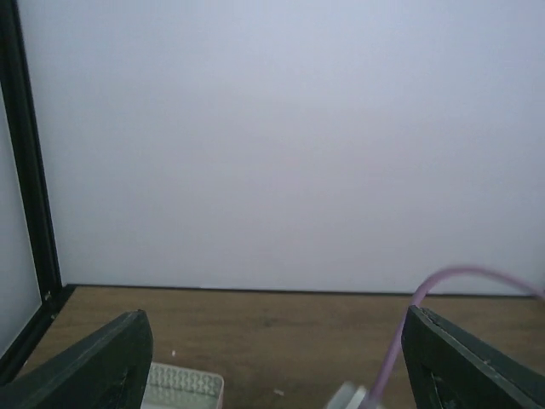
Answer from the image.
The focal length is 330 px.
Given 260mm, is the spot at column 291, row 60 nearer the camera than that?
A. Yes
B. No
B
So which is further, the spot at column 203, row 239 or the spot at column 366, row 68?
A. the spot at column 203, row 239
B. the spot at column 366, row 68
A
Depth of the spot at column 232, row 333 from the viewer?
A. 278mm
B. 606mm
B
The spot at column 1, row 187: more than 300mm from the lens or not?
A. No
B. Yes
B
